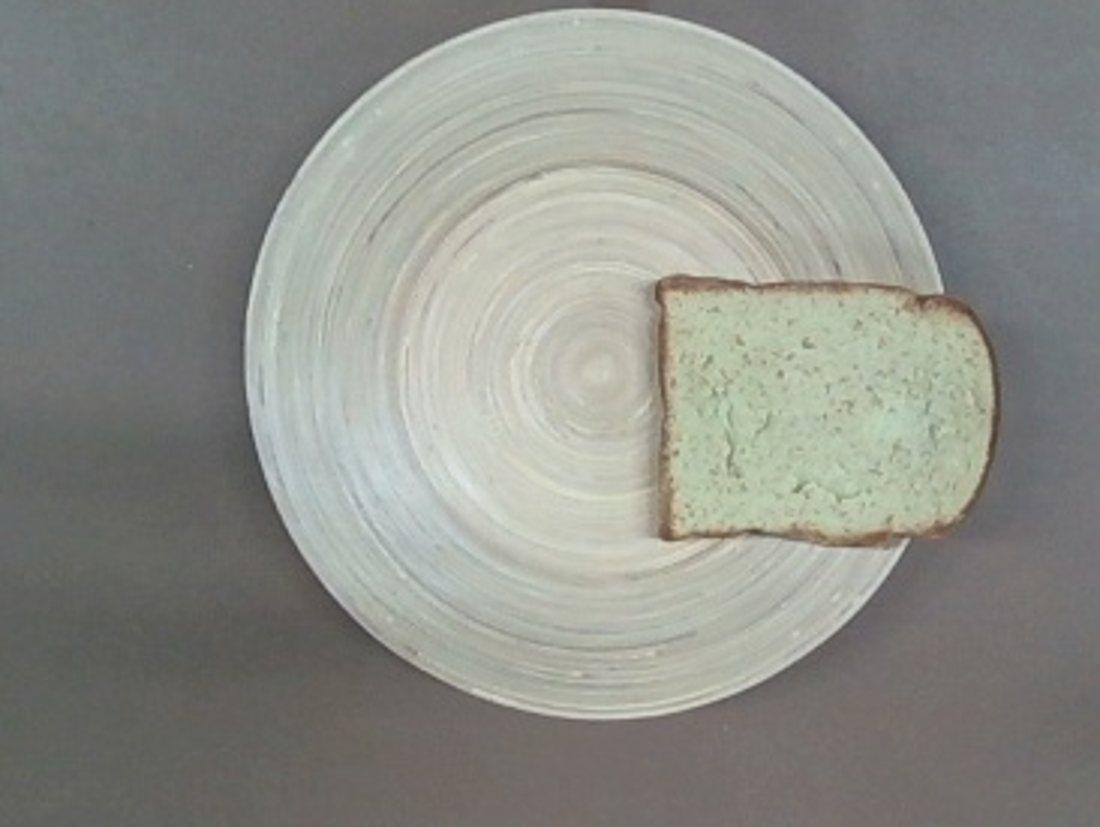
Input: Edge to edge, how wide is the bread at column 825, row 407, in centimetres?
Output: 14.1 centimetres.
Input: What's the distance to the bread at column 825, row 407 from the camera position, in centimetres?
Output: 49.3 centimetres.
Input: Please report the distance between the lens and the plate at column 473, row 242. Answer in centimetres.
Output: 51.2 centimetres.
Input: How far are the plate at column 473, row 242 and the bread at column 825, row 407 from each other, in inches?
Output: 6.7 inches.
